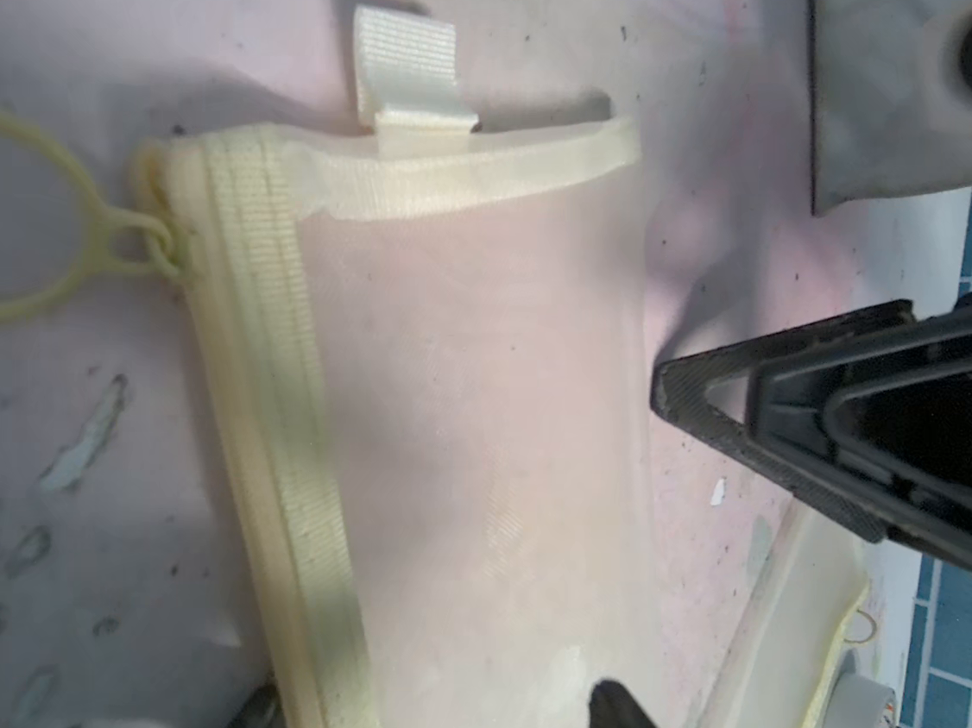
the pouch at pixel x=478, y=389 target offset from the gripper tips ... right by 0.009 m, up by 0.028 m and forward by 0.044 m
